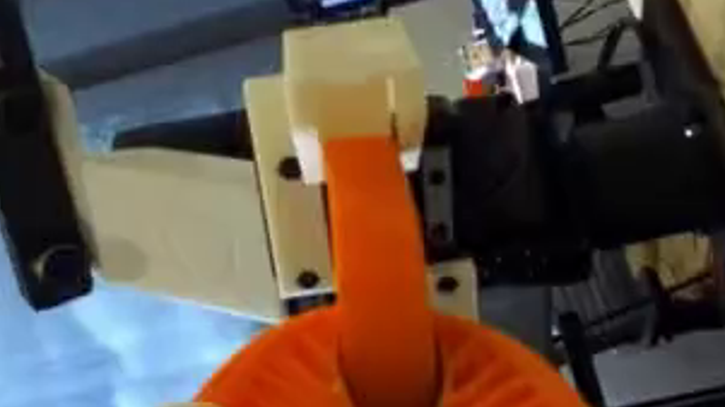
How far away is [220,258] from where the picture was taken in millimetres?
329

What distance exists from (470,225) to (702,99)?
12.4cm

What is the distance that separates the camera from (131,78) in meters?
2.68

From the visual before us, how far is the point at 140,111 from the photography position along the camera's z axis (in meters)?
2.63

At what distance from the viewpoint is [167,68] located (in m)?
2.67

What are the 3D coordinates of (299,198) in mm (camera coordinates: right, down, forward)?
(-19, -1, 276)

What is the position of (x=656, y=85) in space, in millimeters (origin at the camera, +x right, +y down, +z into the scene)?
(150, -60, 453)

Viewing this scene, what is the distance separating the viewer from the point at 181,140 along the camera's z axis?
36.7 centimetres

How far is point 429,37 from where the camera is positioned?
2.21 m

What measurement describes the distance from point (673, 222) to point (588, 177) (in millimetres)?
45

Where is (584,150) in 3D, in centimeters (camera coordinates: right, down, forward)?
(10.1, -2.4, 40.3)

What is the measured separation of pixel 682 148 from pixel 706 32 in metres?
0.05

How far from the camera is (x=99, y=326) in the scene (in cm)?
234.0

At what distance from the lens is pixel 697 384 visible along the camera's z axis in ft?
5.54

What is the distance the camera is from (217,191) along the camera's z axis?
1.064ft
